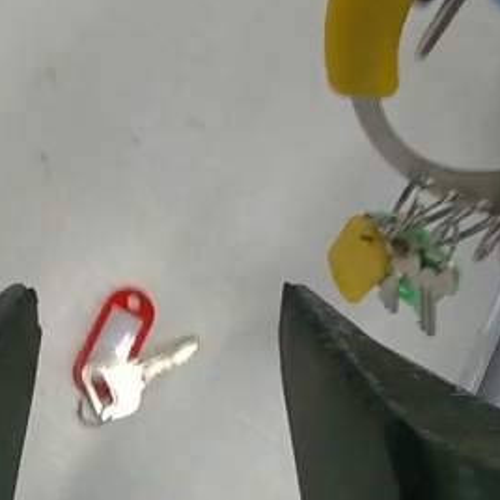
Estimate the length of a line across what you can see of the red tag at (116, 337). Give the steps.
True size ≈ 4.4 cm
Edges: (93, 385), (140, 292)
Size in the image = √((140 - 93)² + (385 - 292)²) = 104 px
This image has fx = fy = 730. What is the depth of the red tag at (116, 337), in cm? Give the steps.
Depth = focal length · true size / size in the image = 730 · 4.4 / 104 = 30.9 cm
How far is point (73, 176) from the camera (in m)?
0.33
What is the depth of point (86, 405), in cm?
29.4
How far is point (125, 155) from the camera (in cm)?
33.3
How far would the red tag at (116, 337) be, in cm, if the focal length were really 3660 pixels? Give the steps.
Depth = focal length · true size / size in the image = 3660 · 4.4 / 104 = 154.8 cm
